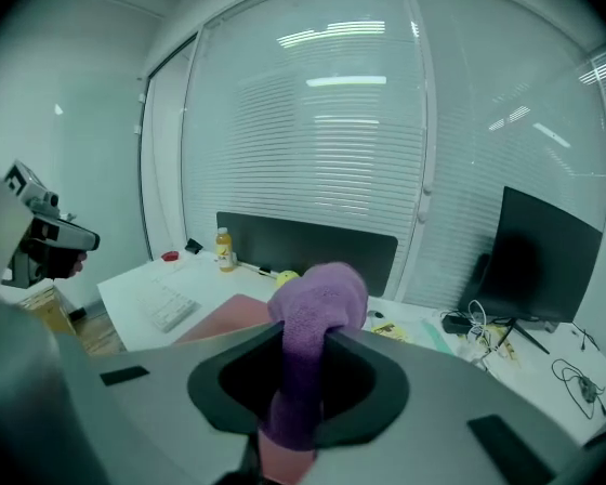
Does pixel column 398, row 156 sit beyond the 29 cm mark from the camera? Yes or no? yes
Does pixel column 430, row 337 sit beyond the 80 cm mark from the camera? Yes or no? no
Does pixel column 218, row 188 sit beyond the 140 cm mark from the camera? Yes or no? no
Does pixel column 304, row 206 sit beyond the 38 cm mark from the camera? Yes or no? yes
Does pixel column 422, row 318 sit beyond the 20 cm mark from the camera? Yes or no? yes
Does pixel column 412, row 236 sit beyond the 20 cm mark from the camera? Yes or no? yes
